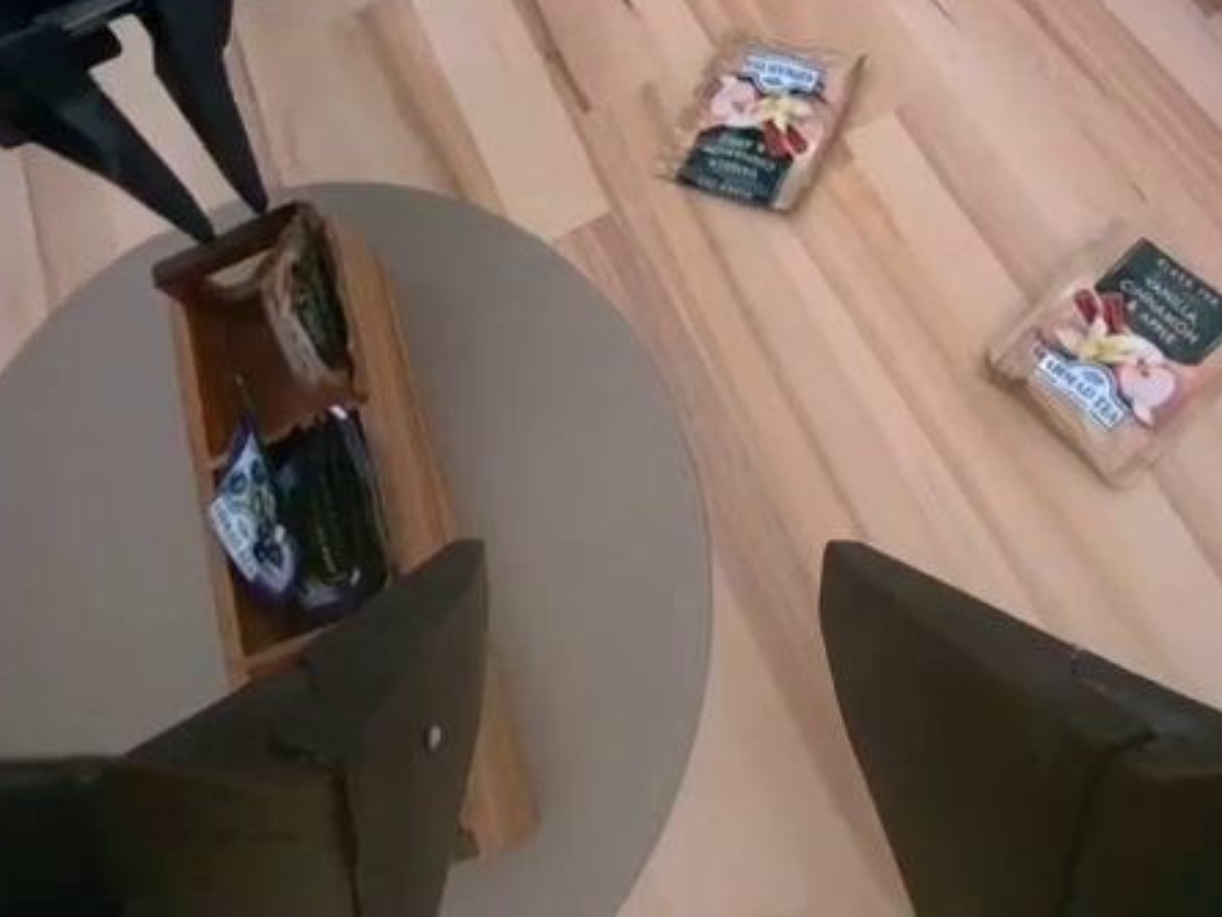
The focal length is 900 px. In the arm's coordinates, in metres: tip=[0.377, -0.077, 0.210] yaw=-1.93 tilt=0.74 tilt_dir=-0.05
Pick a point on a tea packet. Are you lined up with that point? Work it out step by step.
Tea packet: at (766, 108)
Where the gripper would land if lowered straight down: (781, 686)
Gap right in the picture ≈ 0.011 m
Gap up in the picture ≈ 0.230 m
Picture right, in the arm's axes = (cos(yaw), sin(yaw)) = (cos(-1.93), sin(-1.93)) = (-0.352, -0.936)
Picture up, in the arm's axes = (-sin(yaw), cos(yaw)) = (0.936, -0.352)
Move = gap right × picture right + gap up × picture up = 0.011 × (-0.352, -0.936) + 0.230 × (0.936, -0.352) = (0.211, -0.091) m
Goal = tip + move = (0.377, -0.077) + (0.211, -0.091) = (0.588, -0.168) m
Distance to move = √(0.211² + (-0.091)²) = 0.230 m
Lined up (within 0.02 m)? 0.230 ≥ 0.02, so no
